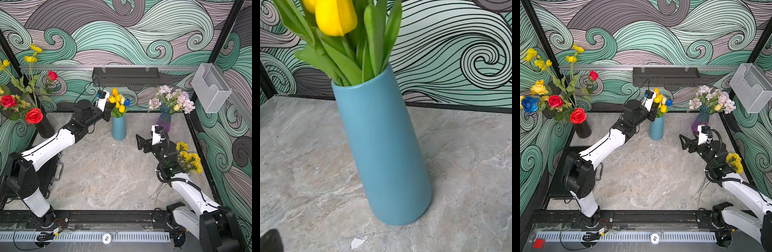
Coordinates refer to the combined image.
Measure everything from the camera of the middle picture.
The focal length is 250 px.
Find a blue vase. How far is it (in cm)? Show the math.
Position in the image: (381, 151)
Edge pixels: (353, 157), (416, 138)
Apparent size = sqrt((416 - 353)**2 + (157 - 138)**2) = 66 px
True size ~ 8.4 cm
Distance from the camera = focal length * true size / apparent size = 250 * 8.4 / 66 = 31.8 cm
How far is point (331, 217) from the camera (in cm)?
41.2
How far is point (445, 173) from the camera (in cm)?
43.2
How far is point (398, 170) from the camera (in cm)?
30.4
